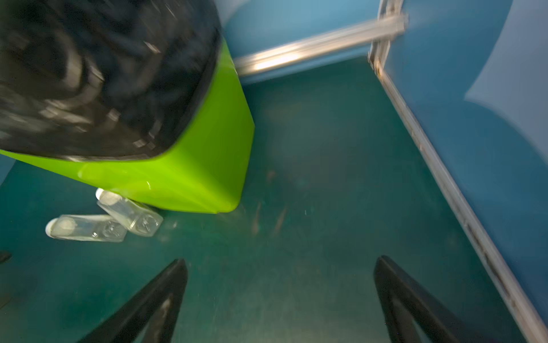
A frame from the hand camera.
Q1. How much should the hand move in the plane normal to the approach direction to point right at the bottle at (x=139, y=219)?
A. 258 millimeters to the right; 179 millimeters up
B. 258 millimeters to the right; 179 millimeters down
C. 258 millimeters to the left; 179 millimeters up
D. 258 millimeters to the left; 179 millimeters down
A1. D.

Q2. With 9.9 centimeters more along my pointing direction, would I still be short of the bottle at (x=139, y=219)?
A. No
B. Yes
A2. B.

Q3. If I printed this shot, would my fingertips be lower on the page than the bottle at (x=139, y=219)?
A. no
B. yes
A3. B.

